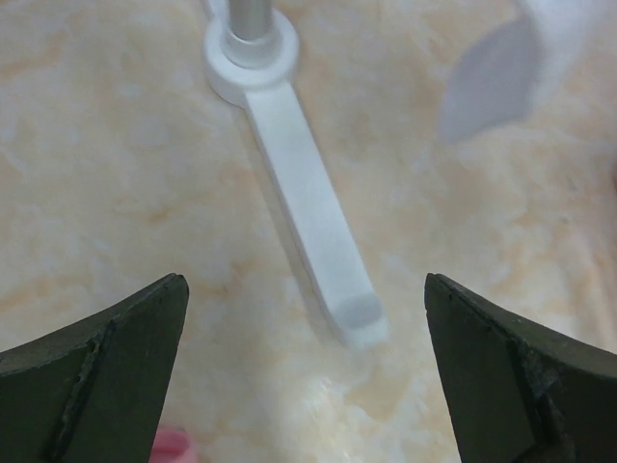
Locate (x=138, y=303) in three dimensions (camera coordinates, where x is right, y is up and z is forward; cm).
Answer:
(-4.6, -1.9, 11.1)

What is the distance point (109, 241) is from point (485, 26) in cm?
29.1

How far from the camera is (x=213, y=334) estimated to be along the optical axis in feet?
0.797

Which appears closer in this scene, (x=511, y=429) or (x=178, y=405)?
(x=511, y=429)

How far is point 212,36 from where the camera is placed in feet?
0.797

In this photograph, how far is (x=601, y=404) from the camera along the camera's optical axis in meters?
0.061

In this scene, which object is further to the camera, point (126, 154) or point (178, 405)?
point (126, 154)

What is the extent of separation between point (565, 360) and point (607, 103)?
297 mm

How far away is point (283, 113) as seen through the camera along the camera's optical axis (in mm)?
247

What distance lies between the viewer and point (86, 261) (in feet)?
0.797

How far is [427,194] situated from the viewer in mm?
269

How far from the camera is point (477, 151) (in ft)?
0.912

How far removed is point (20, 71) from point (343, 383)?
0.914 ft

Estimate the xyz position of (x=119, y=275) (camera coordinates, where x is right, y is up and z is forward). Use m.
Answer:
(-0.112, -0.026, 0.243)

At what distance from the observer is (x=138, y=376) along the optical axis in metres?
0.107

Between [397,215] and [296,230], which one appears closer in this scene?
[296,230]

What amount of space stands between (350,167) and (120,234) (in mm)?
148
